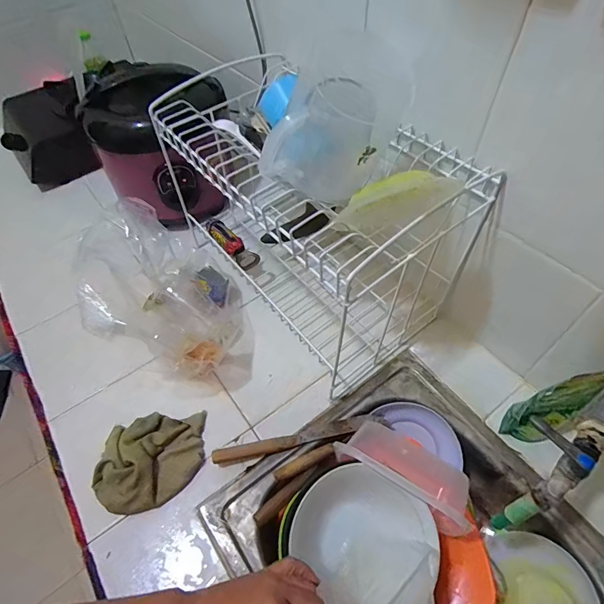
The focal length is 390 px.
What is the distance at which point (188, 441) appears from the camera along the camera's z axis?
574 millimetres

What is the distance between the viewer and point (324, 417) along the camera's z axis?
0.597 m

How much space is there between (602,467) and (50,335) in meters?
0.884

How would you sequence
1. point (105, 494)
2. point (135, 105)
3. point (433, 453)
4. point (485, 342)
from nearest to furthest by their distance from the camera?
point (105, 494)
point (433, 453)
point (485, 342)
point (135, 105)

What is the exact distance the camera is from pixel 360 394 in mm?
618

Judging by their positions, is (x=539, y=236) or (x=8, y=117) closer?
(x=539, y=236)

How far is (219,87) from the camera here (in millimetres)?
766

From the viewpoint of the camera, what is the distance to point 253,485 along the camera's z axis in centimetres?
54.7

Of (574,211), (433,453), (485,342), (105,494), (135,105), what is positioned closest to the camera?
(574,211)

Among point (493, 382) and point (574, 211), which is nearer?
point (574, 211)

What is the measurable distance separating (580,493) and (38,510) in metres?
1.638

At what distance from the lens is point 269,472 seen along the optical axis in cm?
55.4

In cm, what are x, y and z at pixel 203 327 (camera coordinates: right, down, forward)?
(-16.7, 4.4, 66.4)

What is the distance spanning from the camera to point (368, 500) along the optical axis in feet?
1.656

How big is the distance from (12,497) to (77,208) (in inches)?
39.84

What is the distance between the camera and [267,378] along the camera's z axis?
63.9 cm

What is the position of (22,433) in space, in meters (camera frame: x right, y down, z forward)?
(-1.027, 0.482, 1.438)

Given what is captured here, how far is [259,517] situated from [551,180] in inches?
21.02

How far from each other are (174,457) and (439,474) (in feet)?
1.242

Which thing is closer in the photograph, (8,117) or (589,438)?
(589,438)

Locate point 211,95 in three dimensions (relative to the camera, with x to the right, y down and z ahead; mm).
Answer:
(-168, -385, 728)

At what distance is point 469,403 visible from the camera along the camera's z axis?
0.600m

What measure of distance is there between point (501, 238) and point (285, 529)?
453 millimetres
